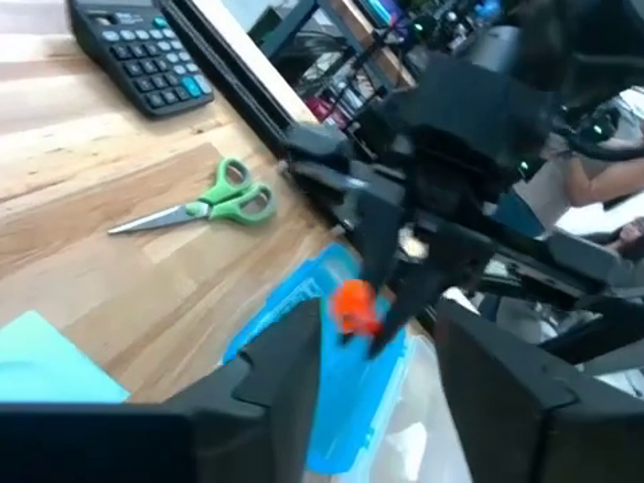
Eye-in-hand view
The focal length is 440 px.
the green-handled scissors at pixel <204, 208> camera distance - 42.1 centimetres
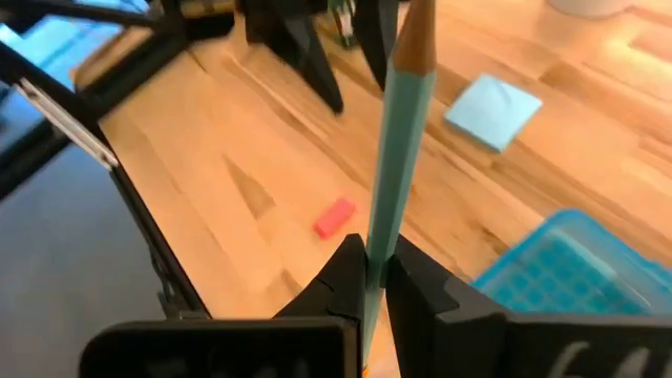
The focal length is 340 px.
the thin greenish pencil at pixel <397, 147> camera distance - 6.7 centimetres
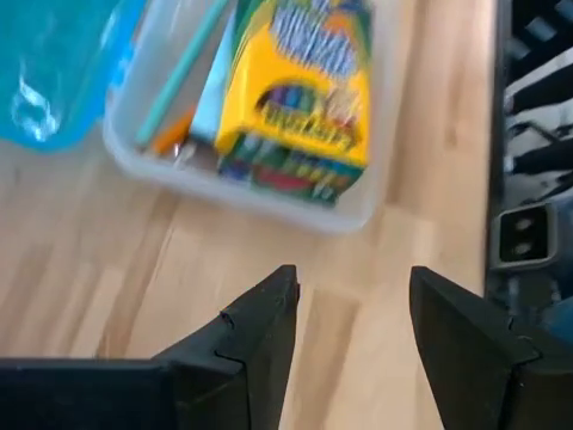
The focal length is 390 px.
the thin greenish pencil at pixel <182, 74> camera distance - 21.8 centimetres
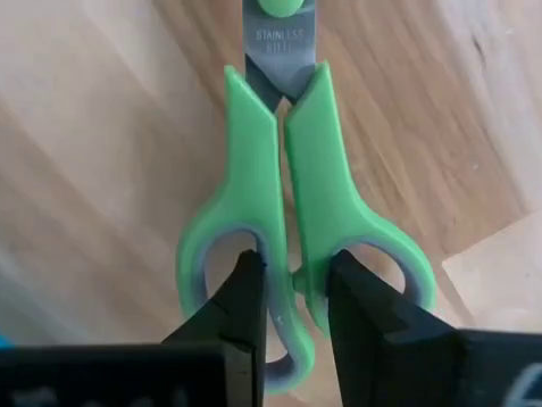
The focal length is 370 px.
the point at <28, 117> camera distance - 10.1 centimetres
